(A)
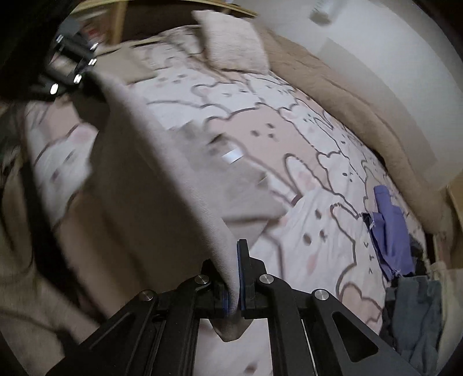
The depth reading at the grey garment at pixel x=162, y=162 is 3.3 inches.
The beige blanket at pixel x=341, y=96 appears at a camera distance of 28.5 inches.
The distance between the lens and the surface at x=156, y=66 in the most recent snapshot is 20.2 inches.
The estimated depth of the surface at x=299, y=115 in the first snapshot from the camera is 25.6 inches.
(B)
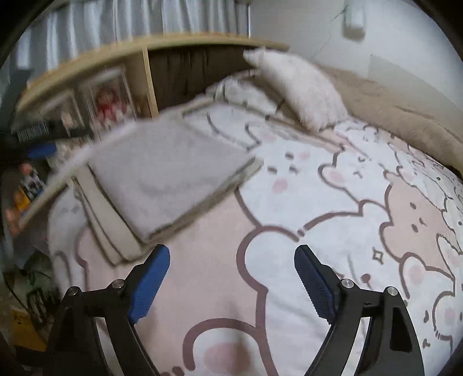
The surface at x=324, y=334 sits 5.7 inches from the camera.
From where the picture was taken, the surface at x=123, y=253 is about 7.6 inches away.
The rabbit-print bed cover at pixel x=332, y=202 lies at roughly 11.9 inches from the camera.
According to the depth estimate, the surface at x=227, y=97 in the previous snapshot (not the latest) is 21.3 inches from the camera.
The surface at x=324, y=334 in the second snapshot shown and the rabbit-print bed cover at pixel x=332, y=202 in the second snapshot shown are 9.3 inches apart.
